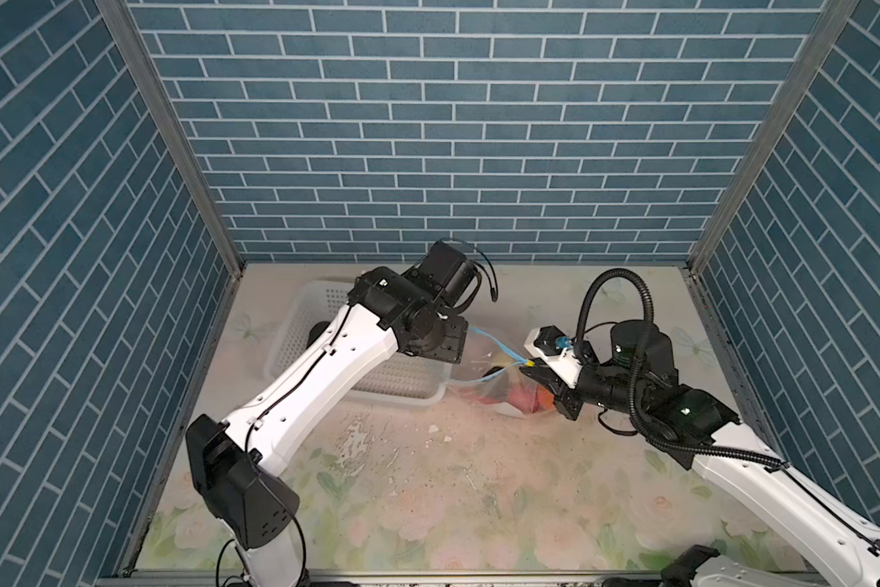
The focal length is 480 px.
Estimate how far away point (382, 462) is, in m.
0.909
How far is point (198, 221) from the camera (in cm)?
110.9
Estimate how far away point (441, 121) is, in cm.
96.6
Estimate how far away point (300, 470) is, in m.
0.899
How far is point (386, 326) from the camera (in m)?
0.499
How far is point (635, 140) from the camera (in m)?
1.008
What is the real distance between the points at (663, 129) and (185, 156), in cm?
98.4
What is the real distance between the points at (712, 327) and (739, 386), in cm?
16.8
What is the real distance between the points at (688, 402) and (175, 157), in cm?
103.4
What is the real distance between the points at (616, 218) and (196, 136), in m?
0.950
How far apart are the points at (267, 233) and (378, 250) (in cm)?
27.5
